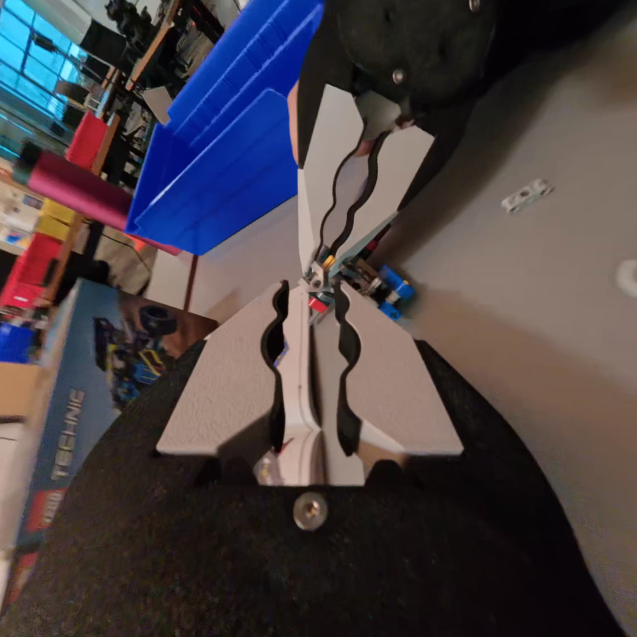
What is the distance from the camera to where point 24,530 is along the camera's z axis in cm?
15.8

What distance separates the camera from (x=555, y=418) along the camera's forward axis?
0.459ft

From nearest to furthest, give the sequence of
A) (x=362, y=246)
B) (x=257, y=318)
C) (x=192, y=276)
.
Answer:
(x=257, y=318) < (x=362, y=246) < (x=192, y=276)

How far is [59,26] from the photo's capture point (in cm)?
458.1

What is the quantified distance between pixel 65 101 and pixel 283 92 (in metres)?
6.66

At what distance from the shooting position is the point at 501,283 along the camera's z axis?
0.562ft

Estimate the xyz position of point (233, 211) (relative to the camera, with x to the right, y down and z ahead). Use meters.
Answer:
(-0.105, -0.132, 0.347)

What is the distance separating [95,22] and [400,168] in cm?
417.9

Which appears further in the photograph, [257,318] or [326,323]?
[326,323]

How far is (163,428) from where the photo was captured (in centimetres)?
6.7

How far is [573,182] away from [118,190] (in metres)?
0.53

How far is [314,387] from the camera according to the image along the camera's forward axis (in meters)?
0.23

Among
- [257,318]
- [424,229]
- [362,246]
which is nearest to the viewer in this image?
[257,318]

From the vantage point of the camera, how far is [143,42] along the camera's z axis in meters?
2.26

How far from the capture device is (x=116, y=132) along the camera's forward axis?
172.8 centimetres

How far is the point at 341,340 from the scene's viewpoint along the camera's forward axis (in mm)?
110

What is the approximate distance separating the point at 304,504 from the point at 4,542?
227 mm

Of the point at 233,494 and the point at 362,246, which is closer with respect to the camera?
the point at 233,494

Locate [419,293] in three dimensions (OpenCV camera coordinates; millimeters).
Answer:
(70, -18, 202)

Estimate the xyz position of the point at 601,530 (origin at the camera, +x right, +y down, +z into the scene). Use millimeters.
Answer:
(117, 88, 122)

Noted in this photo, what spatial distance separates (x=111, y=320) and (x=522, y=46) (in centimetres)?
37.3

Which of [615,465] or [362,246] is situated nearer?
[615,465]

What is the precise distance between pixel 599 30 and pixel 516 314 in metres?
0.19
